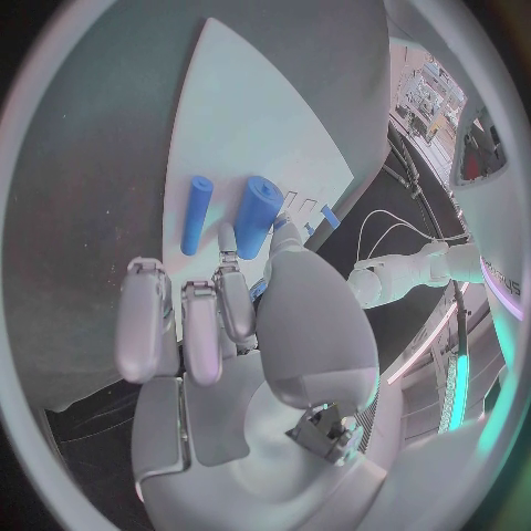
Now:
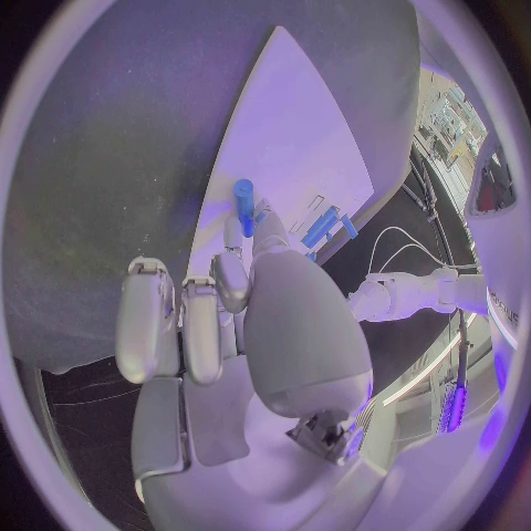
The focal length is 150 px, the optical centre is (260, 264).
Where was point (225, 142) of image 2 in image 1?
[171, 154]
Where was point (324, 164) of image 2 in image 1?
[293, 156]
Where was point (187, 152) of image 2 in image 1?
[134, 173]
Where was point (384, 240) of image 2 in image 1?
[370, 225]
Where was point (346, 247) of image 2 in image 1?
[332, 237]
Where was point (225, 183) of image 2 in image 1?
[180, 197]
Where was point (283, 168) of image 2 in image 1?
[245, 169]
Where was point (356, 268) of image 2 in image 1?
[343, 259]
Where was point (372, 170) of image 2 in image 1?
[348, 157]
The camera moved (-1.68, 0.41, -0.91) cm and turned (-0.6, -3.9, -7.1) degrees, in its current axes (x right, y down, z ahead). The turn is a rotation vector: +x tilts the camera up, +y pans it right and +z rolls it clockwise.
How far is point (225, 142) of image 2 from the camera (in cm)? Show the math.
Same point in image 1: (171, 154)
Lens distortion: too large to triangulate
Depth by eye ≈ 7.7 cm
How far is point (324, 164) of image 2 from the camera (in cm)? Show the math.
Same point in image 1: (293, 156)
Lens distortion: too large to triangulate
Depth by eye ≈ 13.6 cm
